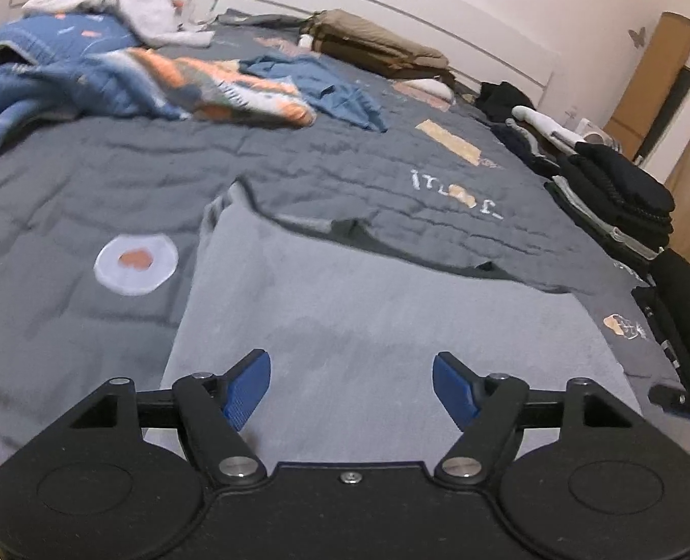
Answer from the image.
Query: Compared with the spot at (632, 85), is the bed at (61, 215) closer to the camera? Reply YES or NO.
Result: YES
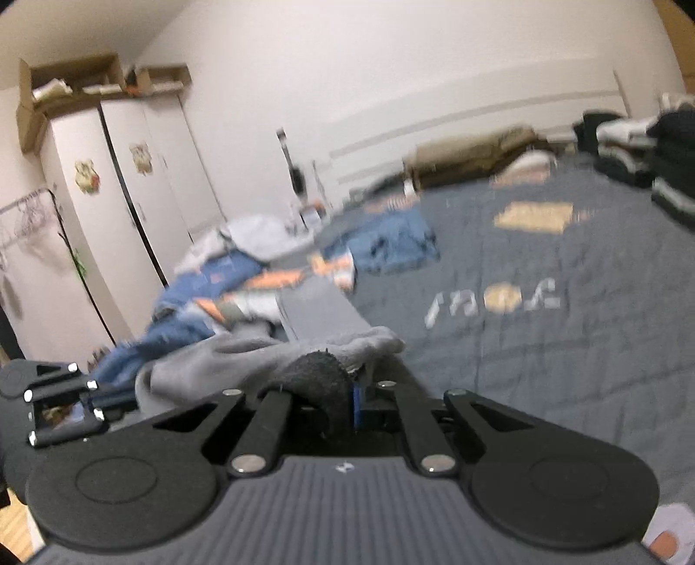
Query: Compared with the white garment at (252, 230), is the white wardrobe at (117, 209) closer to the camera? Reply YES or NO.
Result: NO
